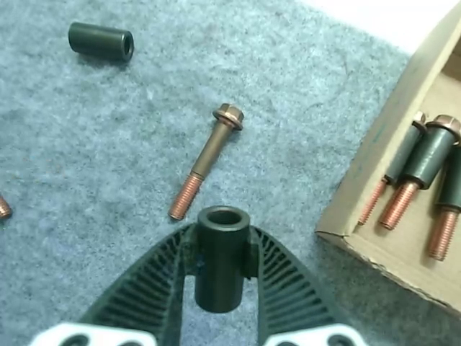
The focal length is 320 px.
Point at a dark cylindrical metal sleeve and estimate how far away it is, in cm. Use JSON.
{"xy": [104, 42], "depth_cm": 19.7}
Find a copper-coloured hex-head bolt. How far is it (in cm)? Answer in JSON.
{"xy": [229, 117], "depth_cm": 19.2}
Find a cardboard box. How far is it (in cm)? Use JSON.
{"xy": [428, 88], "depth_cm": 15.8}
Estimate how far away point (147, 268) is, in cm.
9.8
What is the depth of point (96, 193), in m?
0.198
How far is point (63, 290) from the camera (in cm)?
18.9
